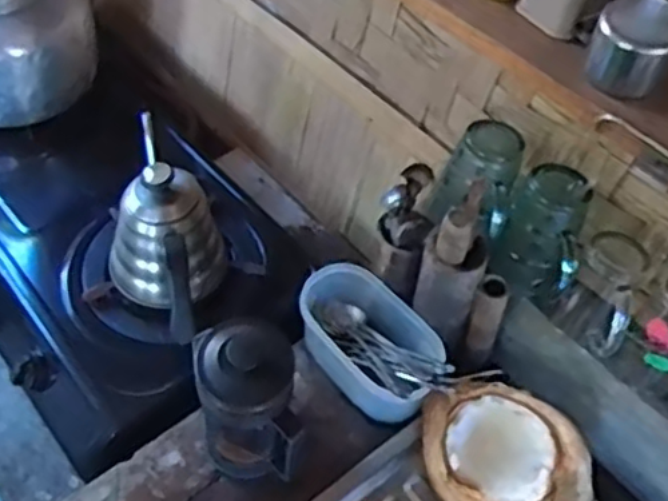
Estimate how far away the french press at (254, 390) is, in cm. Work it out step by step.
Opposite edges: (238, 319), (256, 479)
Actual size ≈ 15.3 cm
Size in pixels = √((256 - 238)² + (479 - 319)²) = 161 px
Focal length ≈ 750 px
Depth = focal length × actual size / size in pixels = 750 × 15.3 / 161 = 71.3 cm
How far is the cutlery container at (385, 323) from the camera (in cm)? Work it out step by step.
Opposite edges: (306, 279), (423, 397)
Actual size ≈ 18.0 cm
Size in pixels = √((423 - 306)² + (397 - 279)²) = 166 px
Depth = focal length × actual size / size in pixels = 750 × 18.0 / 166 = 81.3 cm
